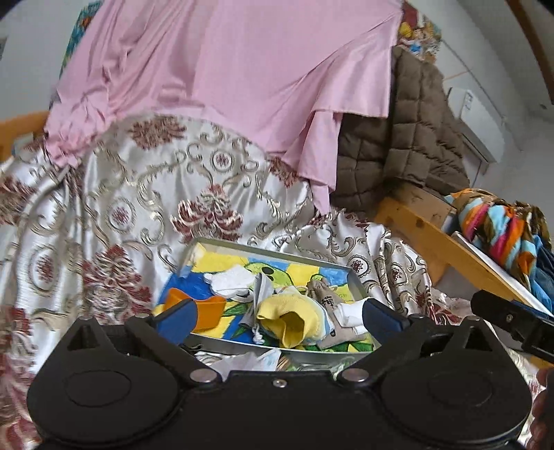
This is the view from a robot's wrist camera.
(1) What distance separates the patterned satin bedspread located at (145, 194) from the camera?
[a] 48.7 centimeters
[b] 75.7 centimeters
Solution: a
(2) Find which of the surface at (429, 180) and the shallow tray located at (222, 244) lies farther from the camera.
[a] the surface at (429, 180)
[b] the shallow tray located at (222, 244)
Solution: a
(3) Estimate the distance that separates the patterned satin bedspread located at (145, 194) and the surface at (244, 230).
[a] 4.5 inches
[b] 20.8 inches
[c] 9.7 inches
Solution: c
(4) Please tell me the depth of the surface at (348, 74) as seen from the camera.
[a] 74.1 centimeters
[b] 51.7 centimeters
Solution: a
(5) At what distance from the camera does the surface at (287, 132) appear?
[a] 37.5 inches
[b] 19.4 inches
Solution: a
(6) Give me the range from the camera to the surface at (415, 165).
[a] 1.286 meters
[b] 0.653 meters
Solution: b
